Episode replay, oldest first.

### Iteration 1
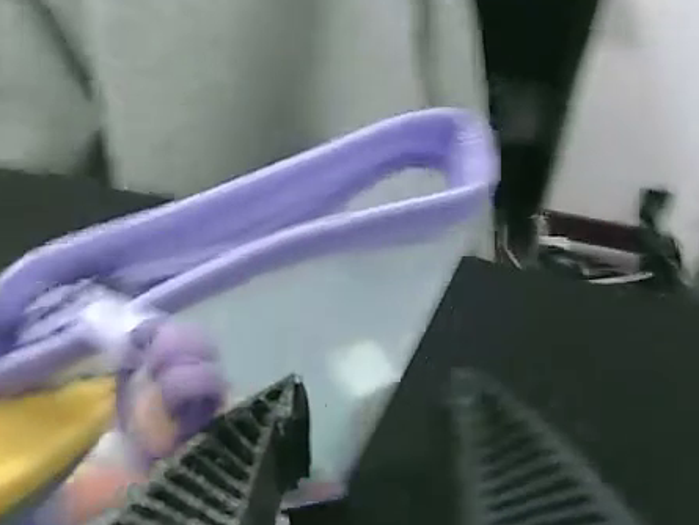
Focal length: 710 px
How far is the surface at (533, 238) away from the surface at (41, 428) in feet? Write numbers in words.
Six feet.
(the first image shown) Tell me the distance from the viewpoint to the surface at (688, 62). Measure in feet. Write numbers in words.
Five feet.
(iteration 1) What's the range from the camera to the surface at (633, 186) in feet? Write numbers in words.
Six feet.

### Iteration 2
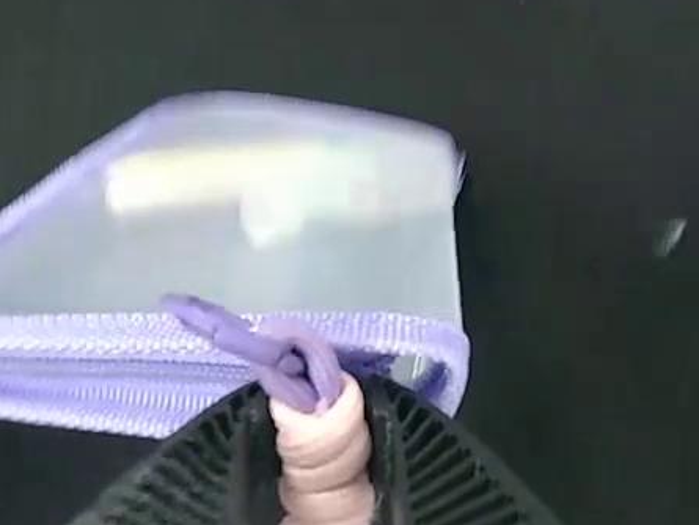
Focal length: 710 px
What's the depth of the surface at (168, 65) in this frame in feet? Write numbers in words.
One foot.
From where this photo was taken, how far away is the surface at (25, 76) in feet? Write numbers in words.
One foot.
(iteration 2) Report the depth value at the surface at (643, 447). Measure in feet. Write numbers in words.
One foot.
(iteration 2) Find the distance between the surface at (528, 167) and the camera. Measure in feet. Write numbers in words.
One foot.
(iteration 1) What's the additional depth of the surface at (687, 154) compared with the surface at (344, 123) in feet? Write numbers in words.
Three feet.
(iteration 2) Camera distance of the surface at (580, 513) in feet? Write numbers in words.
One foot.
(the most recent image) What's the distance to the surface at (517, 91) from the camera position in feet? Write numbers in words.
One foot.
